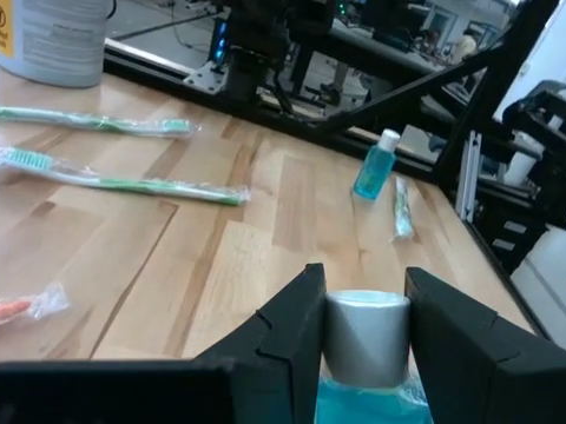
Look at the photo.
What is the longest measurement of the small blue bottle @ column 372, row 177 (mm)? No need to be exact. Just the number.
Answer:
92
Any idea how wide the small blue bottle @ column 372, row 177 is (mm)? No need to be exact. Just the number.
Answer:
36
Between the green toothbrush @ column 34, row 163 and the small blue bottle @ column 372, row 177, which is nearer the lens?
Answer:
green toothbrush
